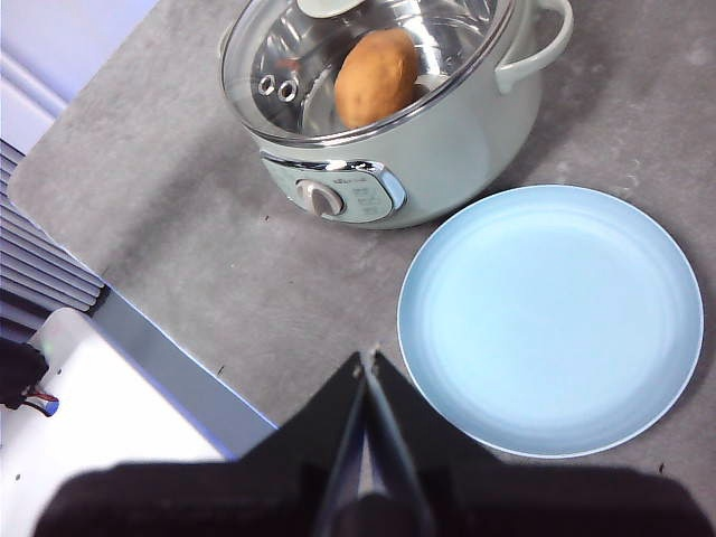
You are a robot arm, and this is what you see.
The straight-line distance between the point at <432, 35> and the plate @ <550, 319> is 0.28 meters.
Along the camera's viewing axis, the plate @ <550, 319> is 0.36 meters out.
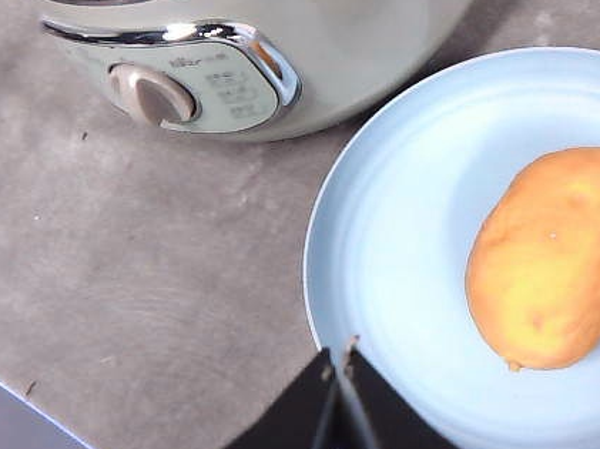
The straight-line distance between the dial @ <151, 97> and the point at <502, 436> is 0.21 meters.
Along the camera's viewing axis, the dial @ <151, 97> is 0.29 meters out.
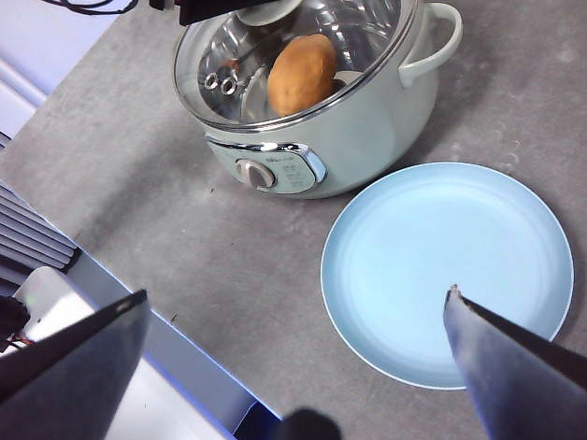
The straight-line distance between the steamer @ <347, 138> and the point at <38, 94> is 1.38 meters.
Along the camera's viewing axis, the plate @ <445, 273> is 0.37 meters out.
